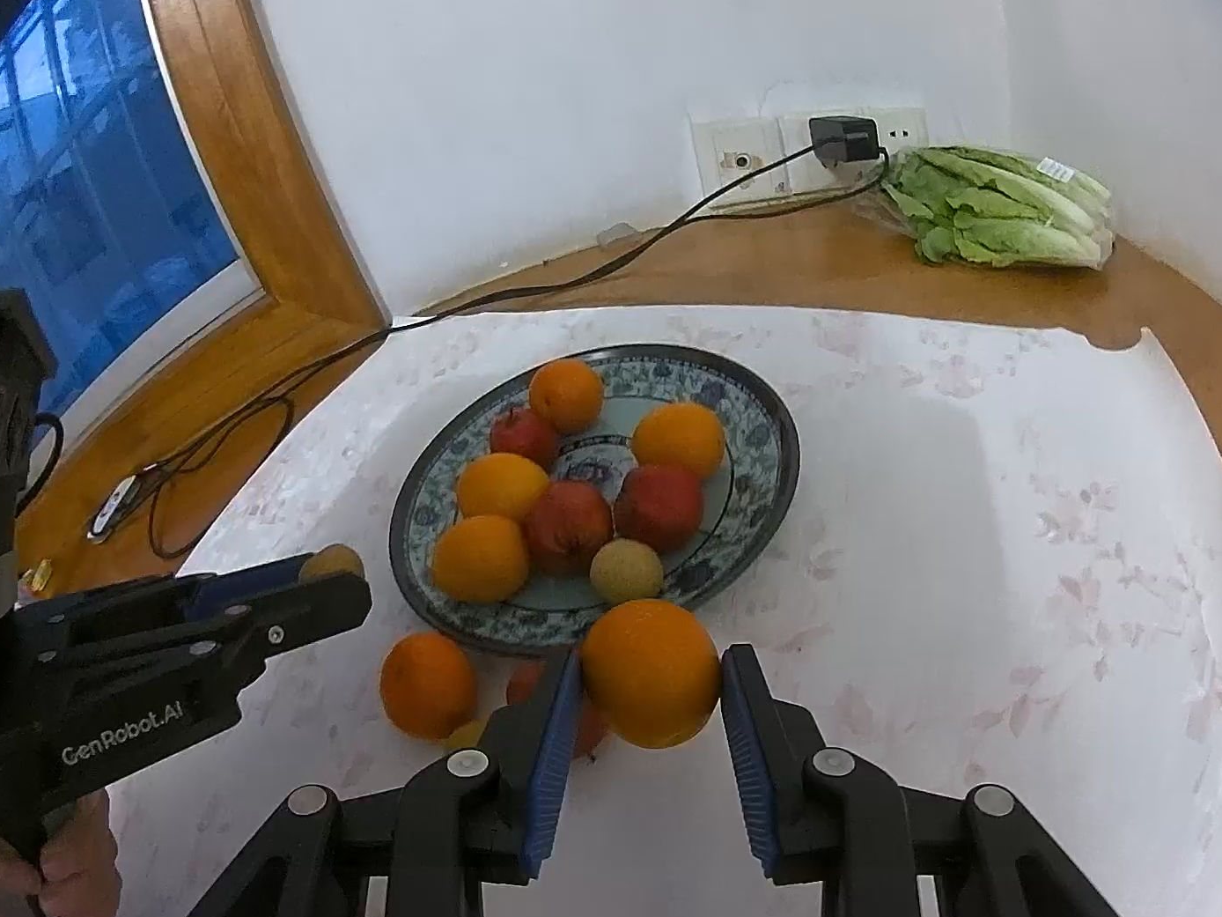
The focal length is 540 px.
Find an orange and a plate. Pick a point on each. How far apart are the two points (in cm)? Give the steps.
Orange: pixel (651, 675), depth ≈ 10.9 cm
Plate: pixel (777, 459), depth ≈ 20.4 cm
Offset across the image ≈ 7.3 cm
Depth offset = 20.4 − 10.9 = 9.5 cm
Total distance = √(offset across the image² + depth offset²) = √(7.3² + 9.5²) = 12.0 cm
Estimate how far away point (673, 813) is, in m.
0.14
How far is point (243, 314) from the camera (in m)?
0.40
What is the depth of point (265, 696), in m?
0.19
